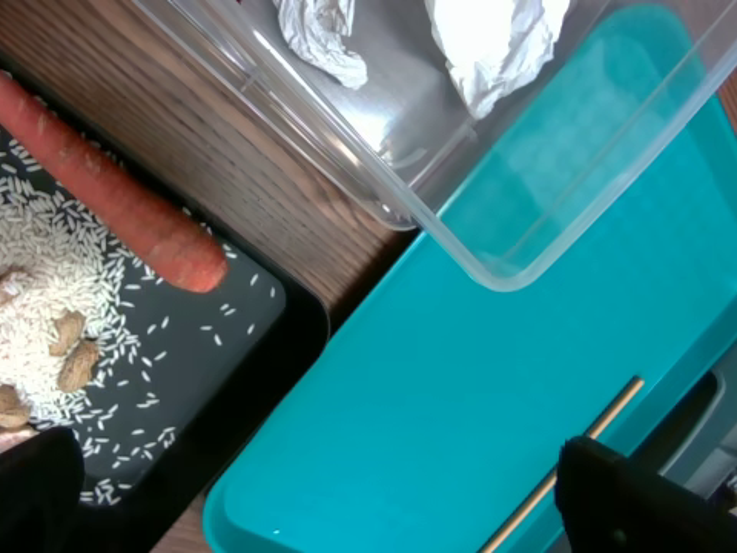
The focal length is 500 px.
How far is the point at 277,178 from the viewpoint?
0.247 meters

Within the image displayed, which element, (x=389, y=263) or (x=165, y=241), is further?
(x=389, y=263)

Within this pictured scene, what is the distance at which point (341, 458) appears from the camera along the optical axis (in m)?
0.324

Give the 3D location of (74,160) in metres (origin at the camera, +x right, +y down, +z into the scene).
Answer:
(-0.118, -0.047, 0.190)

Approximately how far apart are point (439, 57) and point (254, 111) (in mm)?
99

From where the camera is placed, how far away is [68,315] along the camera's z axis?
8.58 inches

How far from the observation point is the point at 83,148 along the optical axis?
19.2cm

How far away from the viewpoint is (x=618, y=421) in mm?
431

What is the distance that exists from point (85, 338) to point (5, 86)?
0.373 feet

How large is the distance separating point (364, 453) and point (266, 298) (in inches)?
5.34

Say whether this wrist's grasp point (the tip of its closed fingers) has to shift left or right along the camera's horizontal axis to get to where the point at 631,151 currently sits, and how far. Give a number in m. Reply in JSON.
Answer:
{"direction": "right", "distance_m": 0.110}

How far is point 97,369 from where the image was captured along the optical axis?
0.234 meters

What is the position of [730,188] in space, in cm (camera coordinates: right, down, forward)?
(25.9, -6.4, 38.3)

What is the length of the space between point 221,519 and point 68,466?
24.1 centimetres

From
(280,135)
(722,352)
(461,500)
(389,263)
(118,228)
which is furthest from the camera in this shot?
(722,352)

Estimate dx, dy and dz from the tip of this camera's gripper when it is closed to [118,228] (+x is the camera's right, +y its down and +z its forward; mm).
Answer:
(-96, -54, 107)

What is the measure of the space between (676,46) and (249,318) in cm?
29.0

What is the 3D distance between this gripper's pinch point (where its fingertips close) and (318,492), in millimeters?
257

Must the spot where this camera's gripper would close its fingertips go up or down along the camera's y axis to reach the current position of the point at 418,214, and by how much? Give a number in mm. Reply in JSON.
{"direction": "up", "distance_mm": 54}

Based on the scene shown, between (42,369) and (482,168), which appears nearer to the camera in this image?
(42,369)

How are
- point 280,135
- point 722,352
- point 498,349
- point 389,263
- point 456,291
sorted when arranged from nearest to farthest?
point 280,135 < point 389,263 < point 456,291 < point 498,349 < point 722,352

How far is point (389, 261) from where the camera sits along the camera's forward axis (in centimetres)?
29.1

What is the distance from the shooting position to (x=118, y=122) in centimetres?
20.8

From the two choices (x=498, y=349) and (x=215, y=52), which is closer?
(x=215, y=52)

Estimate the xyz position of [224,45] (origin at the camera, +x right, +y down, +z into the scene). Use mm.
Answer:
(-63, -101, 213)

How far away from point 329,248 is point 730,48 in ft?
0.609

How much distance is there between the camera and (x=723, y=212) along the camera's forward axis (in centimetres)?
39.5
